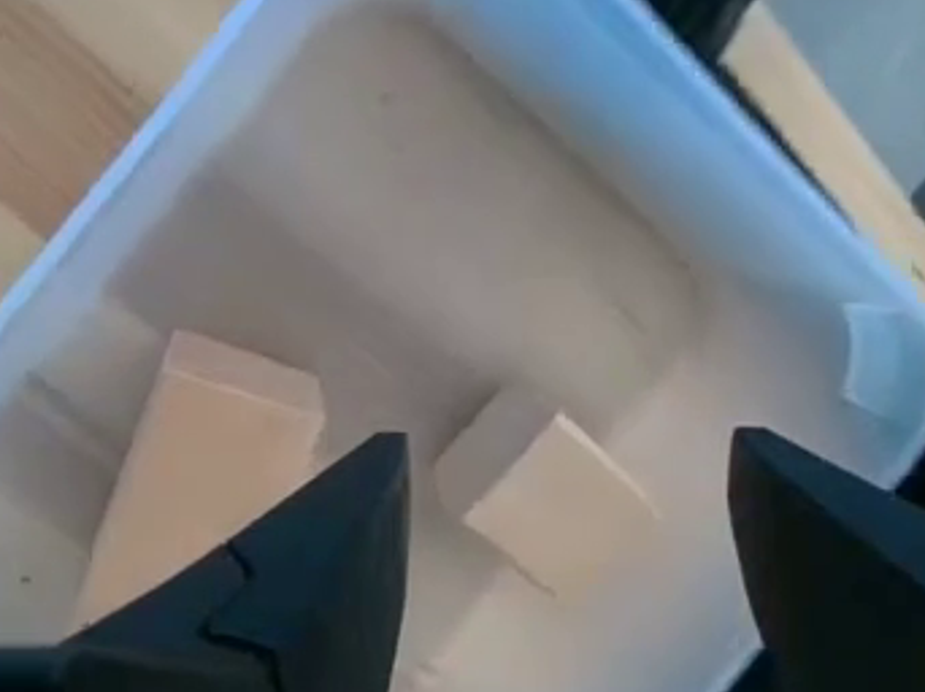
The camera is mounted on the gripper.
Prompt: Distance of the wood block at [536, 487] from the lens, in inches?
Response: 6.9 inches

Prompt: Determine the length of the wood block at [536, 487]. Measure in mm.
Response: 42 millimetres

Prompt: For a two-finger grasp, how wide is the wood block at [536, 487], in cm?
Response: 2.9 centimetres

